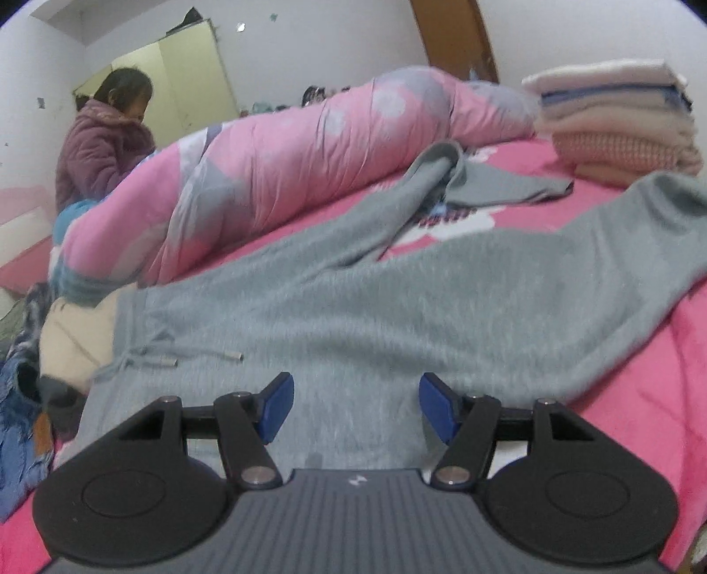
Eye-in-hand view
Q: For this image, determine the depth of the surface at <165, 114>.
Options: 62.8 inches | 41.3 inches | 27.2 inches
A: 62.8 inches
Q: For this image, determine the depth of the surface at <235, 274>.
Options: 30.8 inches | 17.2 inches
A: 17.2 inches
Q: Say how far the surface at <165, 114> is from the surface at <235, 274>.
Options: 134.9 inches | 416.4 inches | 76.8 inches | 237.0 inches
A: 76.8 inches
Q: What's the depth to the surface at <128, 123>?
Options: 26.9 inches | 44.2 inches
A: 26.9 inches
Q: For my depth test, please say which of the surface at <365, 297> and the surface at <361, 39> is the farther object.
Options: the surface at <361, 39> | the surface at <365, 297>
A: the surface at <361, 39>
